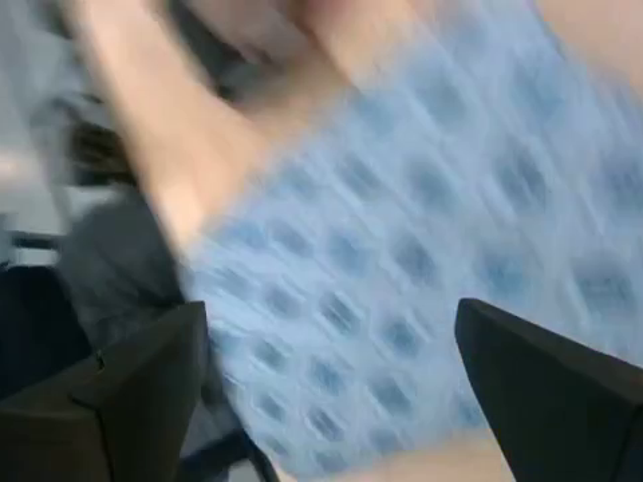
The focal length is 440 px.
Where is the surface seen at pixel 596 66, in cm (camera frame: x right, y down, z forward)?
(10.4, -6.7, 17.1)

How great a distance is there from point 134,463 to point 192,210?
0.272m

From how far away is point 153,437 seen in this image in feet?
0.237

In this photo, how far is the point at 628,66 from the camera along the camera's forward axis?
16.7cm

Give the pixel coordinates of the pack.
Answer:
(421, 269)

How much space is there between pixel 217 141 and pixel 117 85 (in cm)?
14.0

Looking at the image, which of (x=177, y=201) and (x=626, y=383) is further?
(x=177, y=201)

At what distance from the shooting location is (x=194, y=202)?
319 millimetres

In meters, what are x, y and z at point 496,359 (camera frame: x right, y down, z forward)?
(0.035, 0.024, 0.090)

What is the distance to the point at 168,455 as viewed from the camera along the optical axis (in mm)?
79

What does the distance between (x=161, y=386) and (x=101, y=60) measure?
39.2 cm

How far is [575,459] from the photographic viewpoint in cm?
7.0

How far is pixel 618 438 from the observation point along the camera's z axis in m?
0.063

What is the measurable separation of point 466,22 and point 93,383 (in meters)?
0.168

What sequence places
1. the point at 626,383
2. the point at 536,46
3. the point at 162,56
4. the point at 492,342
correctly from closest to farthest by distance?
the point at 626,383 → the point at 492,342 → the point at 536,46 → the point at 162,56

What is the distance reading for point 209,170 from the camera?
30.5 centimetres

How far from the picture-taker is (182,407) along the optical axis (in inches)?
3.39

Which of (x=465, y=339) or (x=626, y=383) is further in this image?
(x=465, y=339)
